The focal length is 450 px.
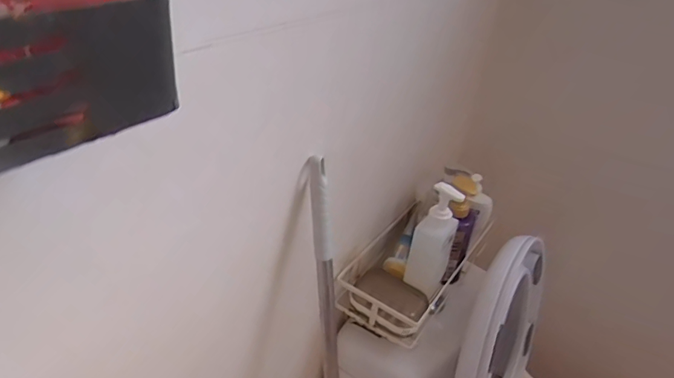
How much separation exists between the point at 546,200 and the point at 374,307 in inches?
14.62

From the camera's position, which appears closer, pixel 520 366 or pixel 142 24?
pixel 142 24

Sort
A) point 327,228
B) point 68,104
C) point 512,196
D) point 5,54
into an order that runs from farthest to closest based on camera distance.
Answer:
point 512,196
point 327,228
point 68,104
point 5,54

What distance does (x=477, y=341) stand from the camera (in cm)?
84.4

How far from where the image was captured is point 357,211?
895 millimetres

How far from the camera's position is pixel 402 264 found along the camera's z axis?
80.6cm

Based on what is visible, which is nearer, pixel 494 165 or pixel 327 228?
pixel 327 228

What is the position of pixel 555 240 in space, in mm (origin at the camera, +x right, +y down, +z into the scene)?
(409, 97, 877)

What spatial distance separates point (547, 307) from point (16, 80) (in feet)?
3.28

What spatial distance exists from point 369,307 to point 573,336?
1.572 feet

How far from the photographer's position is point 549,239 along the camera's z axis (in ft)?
2.88

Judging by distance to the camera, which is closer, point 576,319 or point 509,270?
point 509,270

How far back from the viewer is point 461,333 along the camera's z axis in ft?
2.80

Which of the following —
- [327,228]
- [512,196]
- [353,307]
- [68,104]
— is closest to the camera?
[68,104]

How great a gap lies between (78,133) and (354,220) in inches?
29.23

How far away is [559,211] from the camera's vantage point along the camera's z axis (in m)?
0.84

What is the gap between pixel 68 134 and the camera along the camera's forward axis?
0.18 metres

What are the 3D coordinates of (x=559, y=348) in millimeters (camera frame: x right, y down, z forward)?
(445, 321, 934)

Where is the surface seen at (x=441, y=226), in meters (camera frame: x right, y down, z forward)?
(0.163, 0.060, 0.721)

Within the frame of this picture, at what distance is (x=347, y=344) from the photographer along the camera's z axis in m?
0.80

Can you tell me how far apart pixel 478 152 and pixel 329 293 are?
1.275 ft

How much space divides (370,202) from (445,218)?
0.18 m

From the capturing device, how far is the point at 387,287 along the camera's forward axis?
0.79m
